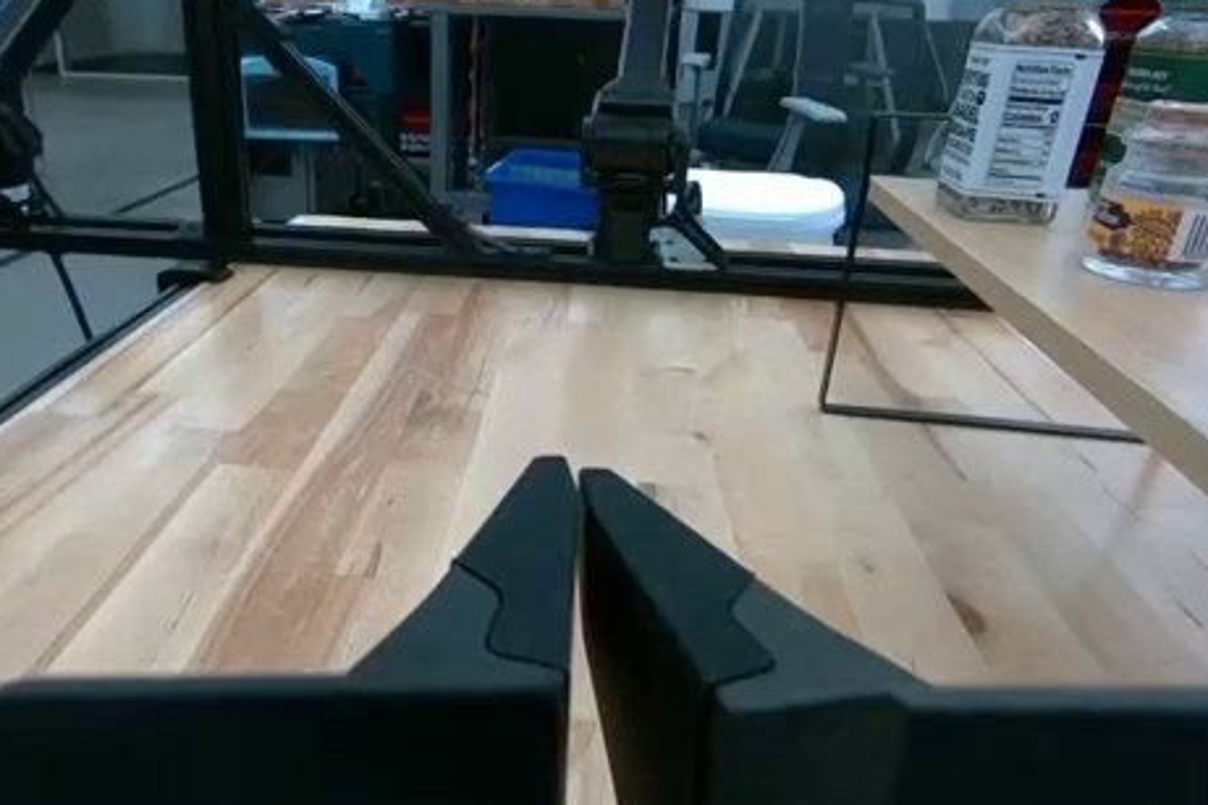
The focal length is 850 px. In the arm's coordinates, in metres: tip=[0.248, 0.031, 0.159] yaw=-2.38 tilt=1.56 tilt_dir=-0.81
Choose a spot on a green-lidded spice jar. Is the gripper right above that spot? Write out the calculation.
Green-lidded spice jar: pixel (1206, 51)
Spot straight below the gripper: below the picture
Gap right in the picture: about 0.307 m
Gap up in the picture: about 0.305 m
Picture right, in the arm's axes = (cos(yaw), sin(yaw)) = (cos(-2.38), sin(-2.38)) = (-0.724, -0.690)
Picture up, in the arm's axes = (-sin(yaw), cos(yaw)) = (0.690, -0.724)
Move = gap right * picture right + gap up * picture up = 0.307 * (-0.724, -0.690) + 0.305 * (0.690, -0.724) = (-0.012, -0.433) m
New position = tip + move = (0.248, 0.031) + (-0.012, -0.433) = (0.236, -0.402) m
Length of the move = sqrt((-0.012)^2 + (-0.433)^2) = 0.433 m
Lined up (within 0.02 m)? 0.433 >= 0.02, so no
